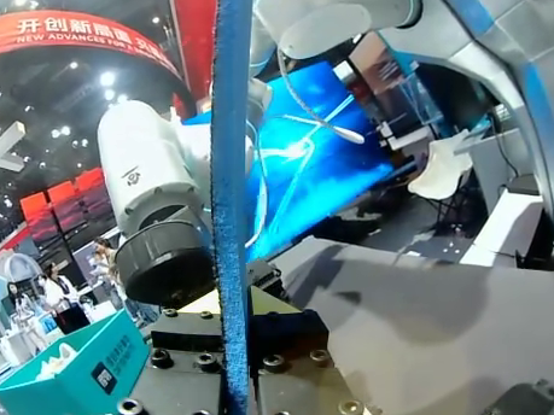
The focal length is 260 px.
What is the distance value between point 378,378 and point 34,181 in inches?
314.22

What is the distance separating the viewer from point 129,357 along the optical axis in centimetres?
44.2

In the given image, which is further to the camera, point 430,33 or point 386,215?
point 386,215

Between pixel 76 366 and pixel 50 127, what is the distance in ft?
20.418

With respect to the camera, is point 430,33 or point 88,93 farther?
point 88,93

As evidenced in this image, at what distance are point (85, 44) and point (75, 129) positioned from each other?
274.9 cm

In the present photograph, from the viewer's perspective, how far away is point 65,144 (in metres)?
4.591

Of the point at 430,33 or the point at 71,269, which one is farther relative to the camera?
the point at 71,269

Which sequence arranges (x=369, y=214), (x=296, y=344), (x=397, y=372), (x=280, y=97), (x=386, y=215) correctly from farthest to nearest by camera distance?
(x=369, y=214), (x=386, y=215), (x=280, y=97), (x=397, y=372), (x=296, y=344)

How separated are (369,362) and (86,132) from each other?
6841 millimetres

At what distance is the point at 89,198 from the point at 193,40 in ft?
15.592

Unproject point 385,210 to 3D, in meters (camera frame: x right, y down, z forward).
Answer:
(1.378, 0.050, 3.037)

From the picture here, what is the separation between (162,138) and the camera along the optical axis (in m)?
0.254

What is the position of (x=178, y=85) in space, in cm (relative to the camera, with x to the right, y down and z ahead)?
(-233.7, -295.1, 531.8)

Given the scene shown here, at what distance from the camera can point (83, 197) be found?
5341 millimetres

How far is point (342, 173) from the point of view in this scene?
8.564ft

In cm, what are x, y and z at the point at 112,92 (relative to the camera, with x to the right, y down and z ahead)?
(-355.7, -252.4, 434.6)

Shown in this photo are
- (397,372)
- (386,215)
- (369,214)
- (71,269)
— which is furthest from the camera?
(71,269)

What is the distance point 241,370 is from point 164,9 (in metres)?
5.562

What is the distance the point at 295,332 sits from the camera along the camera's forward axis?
0.077 m

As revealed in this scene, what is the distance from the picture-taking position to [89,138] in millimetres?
5047

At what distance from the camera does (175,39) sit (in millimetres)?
4283

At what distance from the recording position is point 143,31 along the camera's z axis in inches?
145.26
